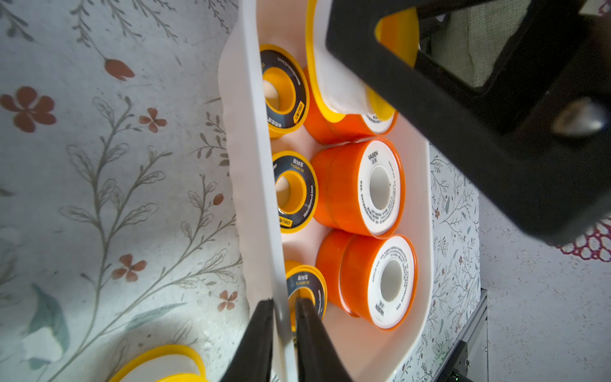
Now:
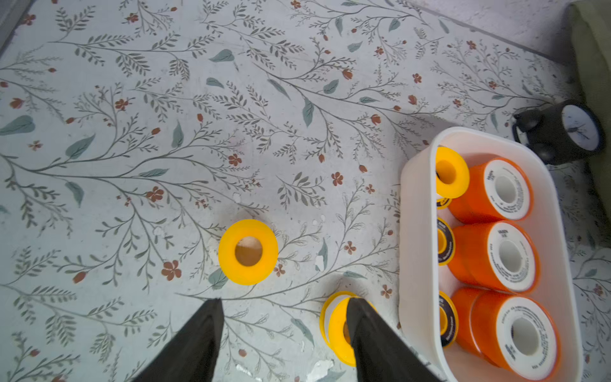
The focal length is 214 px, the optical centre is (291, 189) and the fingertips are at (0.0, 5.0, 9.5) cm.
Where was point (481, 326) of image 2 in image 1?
[351, 286]
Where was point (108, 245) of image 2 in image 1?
out of view
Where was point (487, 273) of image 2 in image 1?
[357, 221]
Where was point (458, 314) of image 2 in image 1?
[326, 281]
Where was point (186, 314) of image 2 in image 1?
out of view
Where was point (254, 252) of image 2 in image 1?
out of view
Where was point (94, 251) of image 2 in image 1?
out of view
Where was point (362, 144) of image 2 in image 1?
out of view
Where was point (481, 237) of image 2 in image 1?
[350, 170]
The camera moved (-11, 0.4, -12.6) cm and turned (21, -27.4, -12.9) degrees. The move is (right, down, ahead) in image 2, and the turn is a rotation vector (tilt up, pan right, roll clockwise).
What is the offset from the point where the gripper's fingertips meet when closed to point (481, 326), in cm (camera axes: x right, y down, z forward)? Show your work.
In image 1: (351, 286)
Lens distortion: small
Without the rotation = (351, 286) rotated by (-21, 27.4, 12.9) degrees = (489, 512)
Disparity in y = 512 - 326 = 186 px
Pixels from centre = 512 - 189 = 323 px
Depth = (focal length · move down - pixels from centre · move ahead) / disparity = (214 · 0.4 - 323 · (-12.6)) / 186 = (85.6 - (-4069.8)) / 186 = 4155.4 / 186 = 22.3 cm
Right of the camera ≈ 19.9 cm
Down from the camera ≈ 13.4 cm
Offset = (right, down, depth) - fingertips = (19.9, 13.4, 22.3) - (0.0, 5.0, 9.5) = (19.9, 8.4, 12.8) cm
Would closing now pinch that exact spot? no
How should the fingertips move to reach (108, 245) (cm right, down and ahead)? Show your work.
In image 1: out of view, so can't triangulate
Depth by eye ≈ 20.8 cm
Right of the camera ≈ -17.7 cm
Down from the camera ≈ 5.2 cm
Offset = (right, down, depth) - fingertips = (-17.7, 5.2, 20.8) - (0.0, 5.0, 9.5) = (-17.7, 0.2, 11.3) cm
Would closing now pinch that exact spot? no
